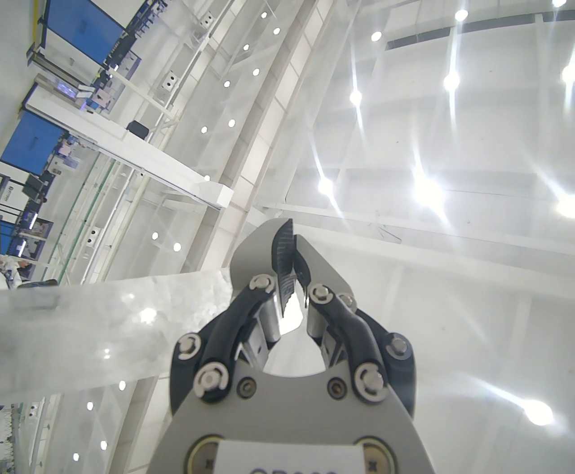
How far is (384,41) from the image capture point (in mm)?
7653

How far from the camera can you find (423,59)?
684.8 cm

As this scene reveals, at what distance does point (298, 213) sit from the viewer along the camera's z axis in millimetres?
8102

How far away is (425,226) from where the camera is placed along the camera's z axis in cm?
601.1

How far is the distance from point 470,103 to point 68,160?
1405.4cm

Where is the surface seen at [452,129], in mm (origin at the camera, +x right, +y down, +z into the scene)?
(4608, -3110, 5975)

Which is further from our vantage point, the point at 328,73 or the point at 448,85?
the point at 328,73

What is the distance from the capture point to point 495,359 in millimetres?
4723

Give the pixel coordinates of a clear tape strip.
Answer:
[113,323]

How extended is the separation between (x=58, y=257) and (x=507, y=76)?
16472 millimetres

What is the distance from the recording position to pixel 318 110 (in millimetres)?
8427

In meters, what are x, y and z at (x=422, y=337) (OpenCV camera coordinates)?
(3.442, 2.720, 5.618)

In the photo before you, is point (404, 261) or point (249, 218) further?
point (249, 218)

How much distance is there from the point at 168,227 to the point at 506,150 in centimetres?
1171.4

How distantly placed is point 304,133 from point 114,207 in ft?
25.969

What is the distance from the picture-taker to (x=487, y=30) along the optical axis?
5.602 metres

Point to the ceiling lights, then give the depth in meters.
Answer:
(452, 81), 6.095 meters

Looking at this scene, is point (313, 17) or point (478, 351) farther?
point (313, 17)

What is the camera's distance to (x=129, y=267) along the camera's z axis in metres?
8.946
